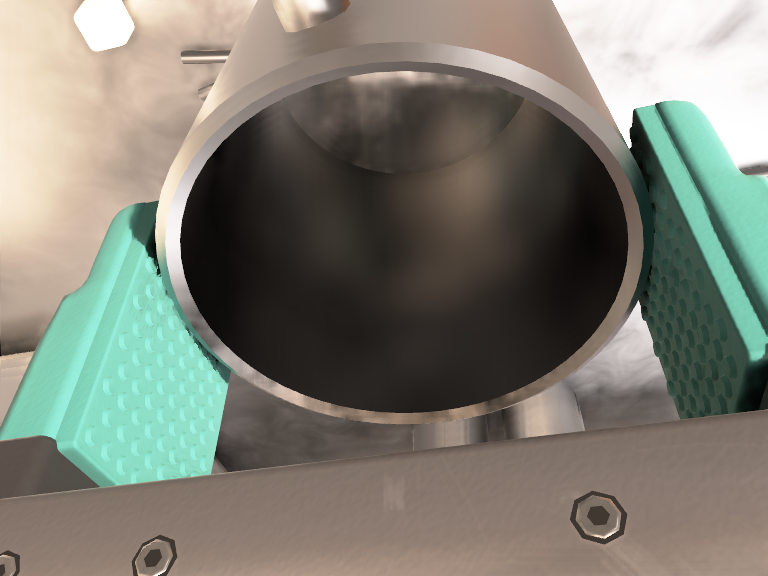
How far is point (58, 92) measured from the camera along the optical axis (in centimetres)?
55.4

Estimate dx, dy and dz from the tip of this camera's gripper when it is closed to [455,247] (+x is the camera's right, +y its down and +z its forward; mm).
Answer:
(15, 0, 45)

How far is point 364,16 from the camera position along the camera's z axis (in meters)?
0.096

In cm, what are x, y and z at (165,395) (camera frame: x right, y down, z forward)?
(-3.7, 1.8, 11.4)

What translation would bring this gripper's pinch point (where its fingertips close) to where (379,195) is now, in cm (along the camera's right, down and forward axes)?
(-0.6, -1.6, 6.6)

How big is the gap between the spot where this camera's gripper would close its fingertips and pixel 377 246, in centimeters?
5.0

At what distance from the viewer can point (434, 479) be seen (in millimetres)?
66

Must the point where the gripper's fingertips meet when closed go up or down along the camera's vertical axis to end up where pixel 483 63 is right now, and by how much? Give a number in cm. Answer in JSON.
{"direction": "up", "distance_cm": 1.9}

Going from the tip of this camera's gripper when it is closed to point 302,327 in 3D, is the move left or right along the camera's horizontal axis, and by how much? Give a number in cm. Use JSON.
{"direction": "left", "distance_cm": 2.3}

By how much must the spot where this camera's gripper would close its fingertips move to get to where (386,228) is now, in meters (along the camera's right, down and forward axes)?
(-0.004, -0.006, 0.056)

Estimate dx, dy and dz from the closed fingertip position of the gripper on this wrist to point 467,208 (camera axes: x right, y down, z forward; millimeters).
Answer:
(19, -11, 54)

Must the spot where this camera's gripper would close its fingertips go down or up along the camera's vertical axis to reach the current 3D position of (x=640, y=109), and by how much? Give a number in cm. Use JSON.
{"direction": "up", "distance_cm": 1.8}

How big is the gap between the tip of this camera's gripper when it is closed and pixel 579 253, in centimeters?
3.6

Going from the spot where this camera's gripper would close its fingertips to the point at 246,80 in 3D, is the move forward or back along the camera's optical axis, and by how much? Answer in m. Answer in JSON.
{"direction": "back", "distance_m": 0.037}

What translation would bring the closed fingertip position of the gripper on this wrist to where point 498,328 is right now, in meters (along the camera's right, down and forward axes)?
(0.021, 0.020, 0.019)

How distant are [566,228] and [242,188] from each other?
0.073 metres

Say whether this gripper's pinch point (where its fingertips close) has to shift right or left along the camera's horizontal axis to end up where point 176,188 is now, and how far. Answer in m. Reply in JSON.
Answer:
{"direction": "left", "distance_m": 0.036}

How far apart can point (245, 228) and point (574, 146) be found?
0.074 metres

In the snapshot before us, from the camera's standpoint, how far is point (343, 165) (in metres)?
0.201

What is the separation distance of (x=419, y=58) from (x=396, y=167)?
0.117m
